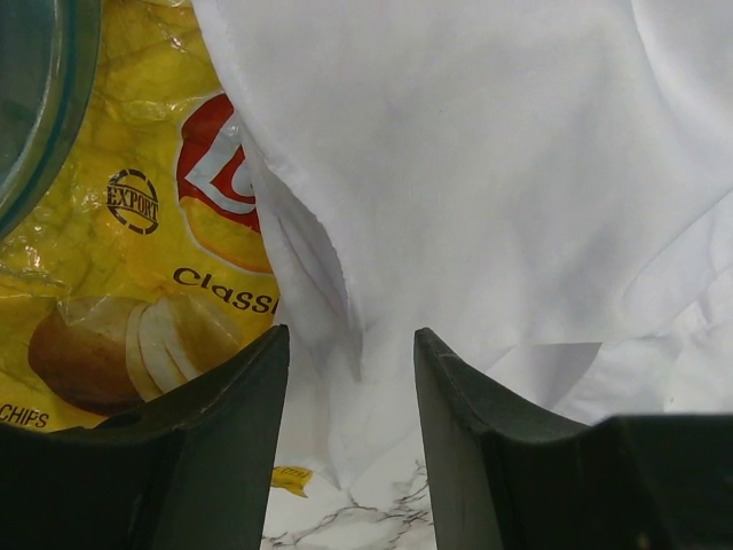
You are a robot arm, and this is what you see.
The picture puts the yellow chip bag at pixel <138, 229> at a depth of 169 mm.
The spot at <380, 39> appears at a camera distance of 117 mm.
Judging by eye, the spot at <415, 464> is 247 mm from the camera.
